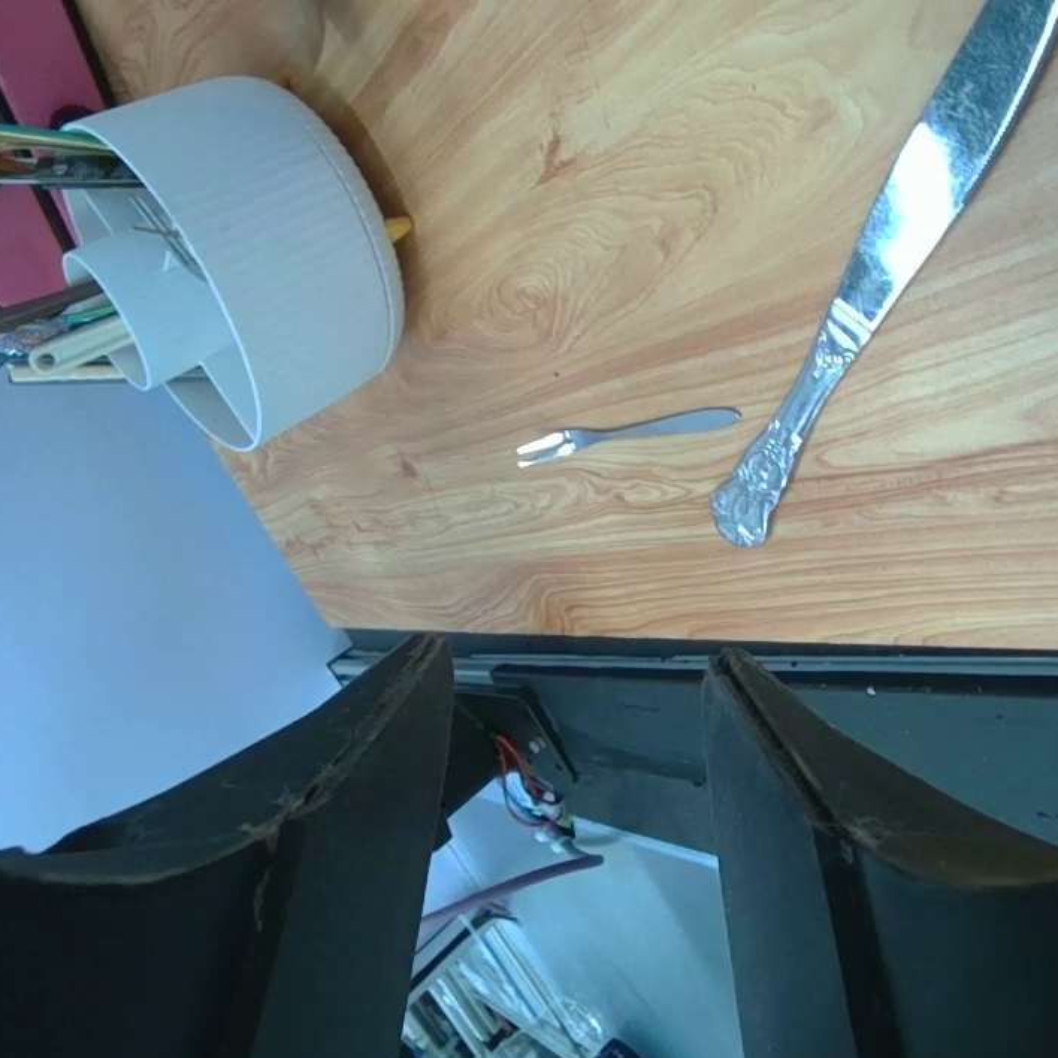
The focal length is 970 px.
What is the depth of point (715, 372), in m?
0.33
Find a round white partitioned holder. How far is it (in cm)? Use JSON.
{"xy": [233, 154], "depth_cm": 36.7}
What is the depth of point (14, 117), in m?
0.54
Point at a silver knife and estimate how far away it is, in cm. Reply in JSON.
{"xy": [990, 76], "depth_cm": 21.1}
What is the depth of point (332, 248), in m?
0.39
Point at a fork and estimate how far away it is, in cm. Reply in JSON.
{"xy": [565, 443], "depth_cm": 42.2}
